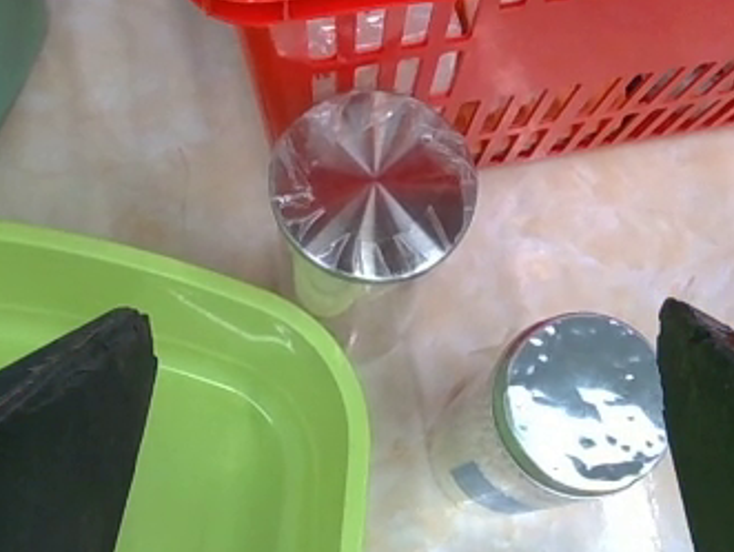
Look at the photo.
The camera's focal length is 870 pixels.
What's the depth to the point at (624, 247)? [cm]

45.2 centimeters from the camera.

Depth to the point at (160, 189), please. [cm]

Roughly 43.9 centimeters.

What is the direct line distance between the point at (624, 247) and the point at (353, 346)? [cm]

They're about 15.2 centimeters apart.

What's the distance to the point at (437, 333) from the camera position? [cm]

Roughly 42.9 centimeters.

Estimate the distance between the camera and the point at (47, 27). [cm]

Around 45.7 centimeters.

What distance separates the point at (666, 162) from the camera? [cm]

Maybe 46.8 centimeters.

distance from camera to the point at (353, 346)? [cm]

It's about 42.4 centimeters away.

